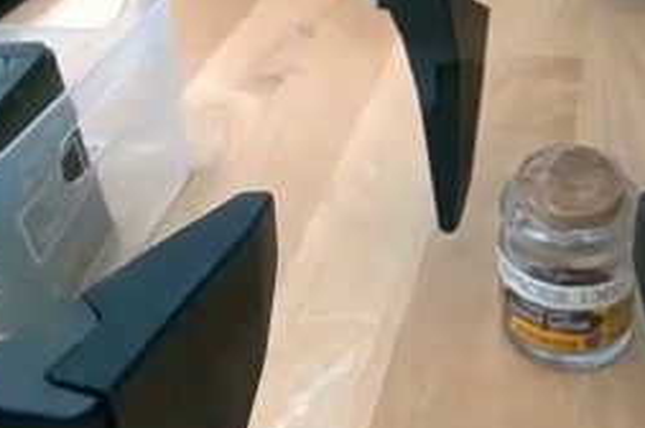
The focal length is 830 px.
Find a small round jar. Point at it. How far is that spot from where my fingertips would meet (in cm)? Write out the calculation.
Where the fingertips would meet: at (452, 242), depth ≈ 11.0 cm
Small round jar: at (569, 194), depth ≈ 22.9 cm
Ahead = object depth - fingertip depth = 22.9 - 11.0 = 11.9 cm
Right of the fingertips ≈ 4.3 cm
Down from the fingertips ≈ 0.8 cm
Distance = √(ahead² + right² + down²) = √(11.9² + 4.3² + 0.8²) = 12.7 cm
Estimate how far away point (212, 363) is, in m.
0.080
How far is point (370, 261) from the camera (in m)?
0.294
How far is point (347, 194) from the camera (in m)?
0.328
